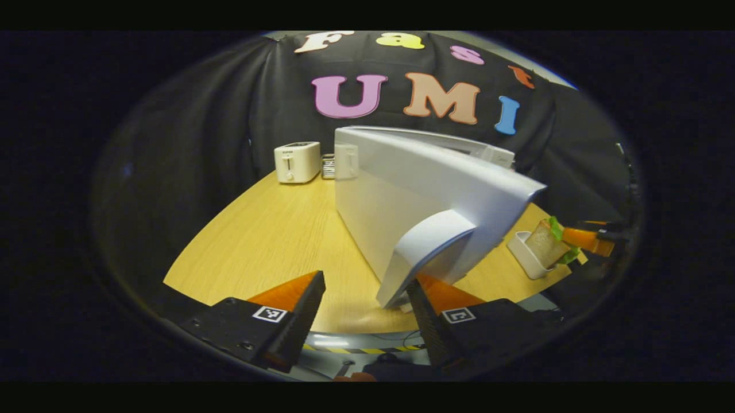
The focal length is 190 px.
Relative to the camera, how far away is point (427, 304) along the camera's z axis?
0.09 metres

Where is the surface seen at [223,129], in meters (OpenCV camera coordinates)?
(-0.567, -0.364, 0.483)

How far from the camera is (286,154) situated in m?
0.49

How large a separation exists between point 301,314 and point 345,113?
29.91 inches

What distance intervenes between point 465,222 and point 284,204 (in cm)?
42.5

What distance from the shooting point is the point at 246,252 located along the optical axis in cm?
26.6

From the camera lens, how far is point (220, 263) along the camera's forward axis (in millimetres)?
230

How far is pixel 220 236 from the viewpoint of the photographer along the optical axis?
11.50 inches

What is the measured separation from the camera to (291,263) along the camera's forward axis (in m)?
0.26

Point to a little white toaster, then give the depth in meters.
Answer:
(297, 162), 0.509 meters

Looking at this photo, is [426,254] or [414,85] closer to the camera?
[426,254]

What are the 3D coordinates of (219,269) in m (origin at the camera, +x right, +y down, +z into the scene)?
(-0.251, 0.113, 0.218)

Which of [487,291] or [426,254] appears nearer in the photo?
[426,254]

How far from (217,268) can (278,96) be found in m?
0.74

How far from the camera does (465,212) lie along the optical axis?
9.2 centimetres

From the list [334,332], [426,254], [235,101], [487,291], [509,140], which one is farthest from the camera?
[509,140]

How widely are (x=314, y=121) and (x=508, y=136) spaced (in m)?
0.92

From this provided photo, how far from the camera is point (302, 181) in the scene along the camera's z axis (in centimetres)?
54.1
